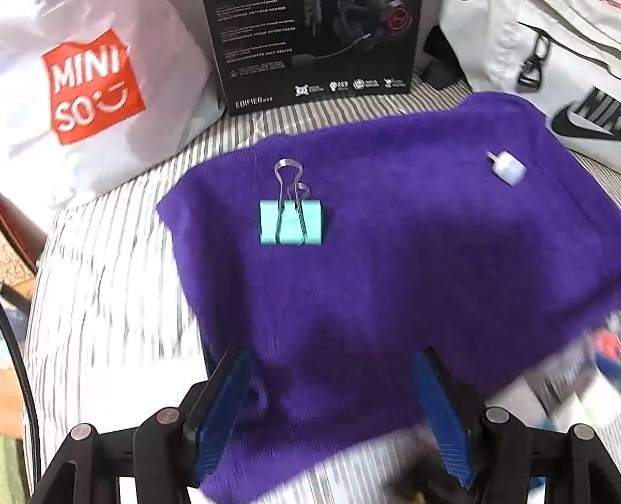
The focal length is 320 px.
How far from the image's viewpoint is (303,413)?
156 mm

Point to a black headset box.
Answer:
(312,6)

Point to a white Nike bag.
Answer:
(575, 83)

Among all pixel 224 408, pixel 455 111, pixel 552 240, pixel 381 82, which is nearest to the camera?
pixel 224 408

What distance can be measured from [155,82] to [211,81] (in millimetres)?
91

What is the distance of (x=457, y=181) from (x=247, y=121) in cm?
22.0

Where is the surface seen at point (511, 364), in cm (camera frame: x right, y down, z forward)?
(12.2, 6.8, 15.7)

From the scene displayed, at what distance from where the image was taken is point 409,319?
0.180 metres

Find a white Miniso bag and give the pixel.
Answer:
(79, 83)

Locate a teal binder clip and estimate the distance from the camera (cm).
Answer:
(291, 221), 21.1 cm

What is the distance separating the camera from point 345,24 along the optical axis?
0.251 metres

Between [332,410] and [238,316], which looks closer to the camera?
[332,410]

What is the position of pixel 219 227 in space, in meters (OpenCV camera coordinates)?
(-0.064, -0.017, 0.215)

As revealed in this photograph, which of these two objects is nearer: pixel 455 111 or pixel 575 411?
pixel 575 411

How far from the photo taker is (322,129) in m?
0.236

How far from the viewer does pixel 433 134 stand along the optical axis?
9.81 inches

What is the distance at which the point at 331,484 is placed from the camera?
0.137 meters

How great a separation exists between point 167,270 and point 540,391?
0.897 feet

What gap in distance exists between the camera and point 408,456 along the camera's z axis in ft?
0.463

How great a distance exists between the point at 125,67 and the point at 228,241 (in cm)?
15.5

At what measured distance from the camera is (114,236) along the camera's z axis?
0.814ft

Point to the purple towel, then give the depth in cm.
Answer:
[389,264], 20.2 cm
